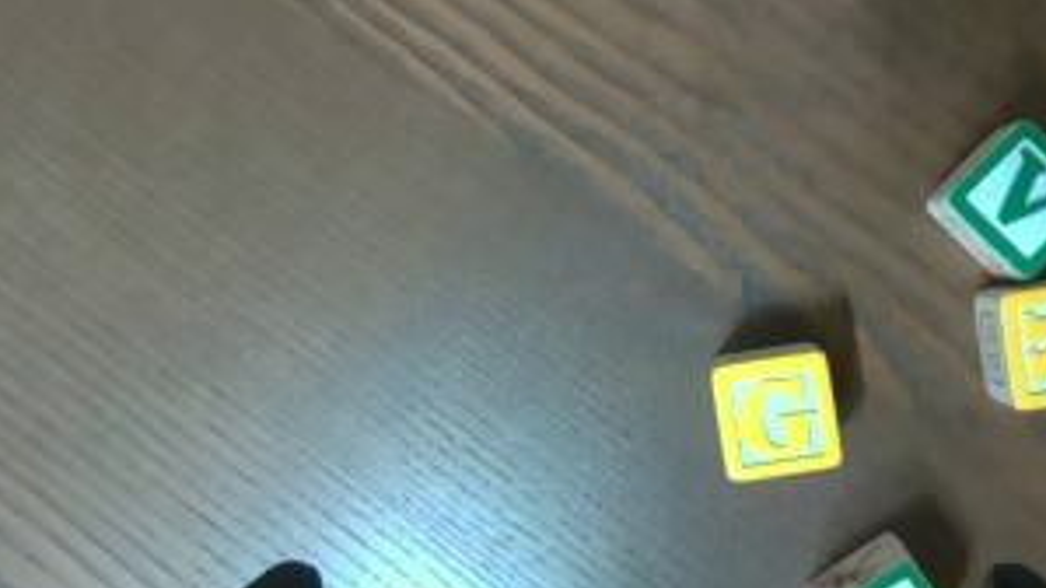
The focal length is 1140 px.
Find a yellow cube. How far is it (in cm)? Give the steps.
Position in the image: (774, 383)
Endpoints: (766, 350), (786, 474)
Apparent size = sqrt((786 - 766)^2 + (474 - 350)^2) = 126 px
Physical size ≈ 3.2 cm
Depth = focal length * physical size / apparent size = 1140 * 3.2 / 126 = 29.0 cm
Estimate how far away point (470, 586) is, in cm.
32.7
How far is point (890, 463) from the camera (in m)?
0.32
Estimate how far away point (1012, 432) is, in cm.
32.0
